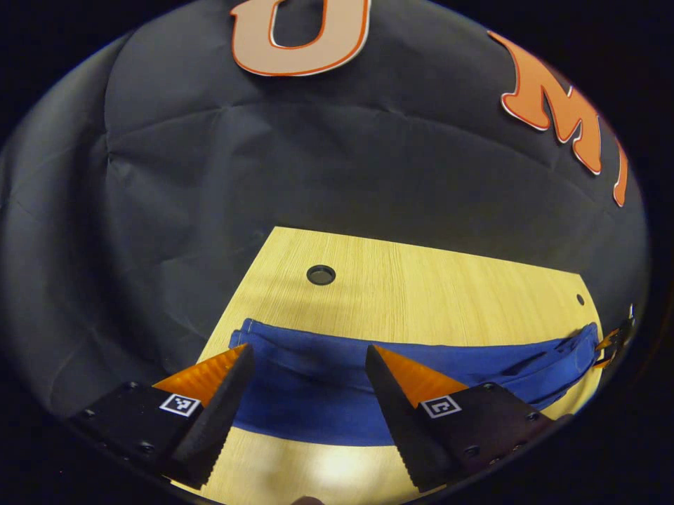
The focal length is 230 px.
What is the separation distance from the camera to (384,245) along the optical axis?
56.3 centimetres

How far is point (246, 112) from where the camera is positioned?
0.290 meters

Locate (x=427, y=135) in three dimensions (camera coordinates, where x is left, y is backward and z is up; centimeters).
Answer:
(-14.4, -28.2, 20.3)

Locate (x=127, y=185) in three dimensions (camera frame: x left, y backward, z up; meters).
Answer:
(0.509, -0.348, 0.197)

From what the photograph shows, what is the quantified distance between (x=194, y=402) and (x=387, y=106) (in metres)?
0.389

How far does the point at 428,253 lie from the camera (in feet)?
1.823

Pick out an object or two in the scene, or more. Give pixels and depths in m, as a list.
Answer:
- wooden table [424,280]: 0.473 m

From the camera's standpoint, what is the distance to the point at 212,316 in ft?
2.166

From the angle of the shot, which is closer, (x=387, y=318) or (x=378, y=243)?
(x=387, y=318)

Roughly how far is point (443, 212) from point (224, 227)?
50.2cm

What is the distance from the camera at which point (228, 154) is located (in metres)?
0.366

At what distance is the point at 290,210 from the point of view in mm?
475

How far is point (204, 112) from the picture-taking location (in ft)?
0.909

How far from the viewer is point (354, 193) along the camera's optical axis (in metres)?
0.419

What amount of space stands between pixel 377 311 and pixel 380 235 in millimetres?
200

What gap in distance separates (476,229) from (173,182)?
68.9 cm
